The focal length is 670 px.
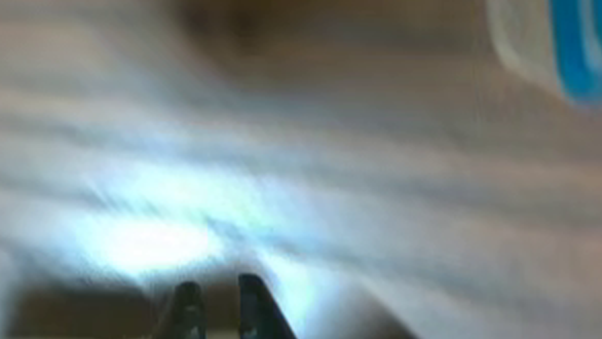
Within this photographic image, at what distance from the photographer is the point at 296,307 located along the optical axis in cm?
14.8

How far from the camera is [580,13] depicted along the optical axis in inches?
3.88

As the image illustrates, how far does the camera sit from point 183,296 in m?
0.088

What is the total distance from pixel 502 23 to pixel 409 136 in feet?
0.091

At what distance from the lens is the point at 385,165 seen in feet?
0.451

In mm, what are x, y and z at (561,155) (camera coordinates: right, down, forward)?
(50, -3, 138)

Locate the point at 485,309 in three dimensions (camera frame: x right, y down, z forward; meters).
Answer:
(0.038, 0.028, 0.150)

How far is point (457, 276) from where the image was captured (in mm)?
147

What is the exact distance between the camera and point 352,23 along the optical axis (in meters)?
0.127

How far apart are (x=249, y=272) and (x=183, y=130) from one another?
0.111 feet

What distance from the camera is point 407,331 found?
151 millimetres

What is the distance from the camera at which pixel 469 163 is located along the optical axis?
0.453 ft

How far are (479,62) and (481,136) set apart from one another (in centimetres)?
1.5

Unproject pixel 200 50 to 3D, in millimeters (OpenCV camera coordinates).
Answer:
(-20, -23, 127)

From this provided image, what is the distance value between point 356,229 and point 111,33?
0.063 m

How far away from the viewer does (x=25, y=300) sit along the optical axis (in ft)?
0.476

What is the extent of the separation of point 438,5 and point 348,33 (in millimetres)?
17

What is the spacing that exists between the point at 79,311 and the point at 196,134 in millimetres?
49
